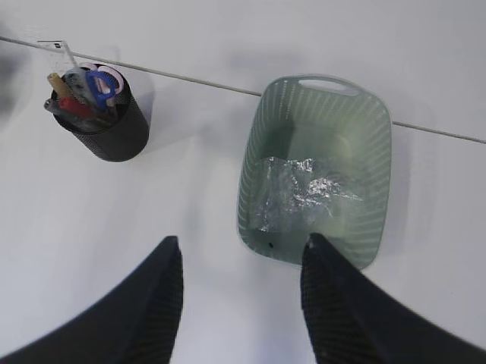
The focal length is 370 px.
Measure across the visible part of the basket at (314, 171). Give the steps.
True size ≈ 15.8 cm
Edge pixels: (243, 160), (389, 181)
Size in the image = √((389 − 243)² + (181 − 160)²) = 148 px
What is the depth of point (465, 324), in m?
0.439
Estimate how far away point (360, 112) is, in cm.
45.1
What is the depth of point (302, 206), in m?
0.436
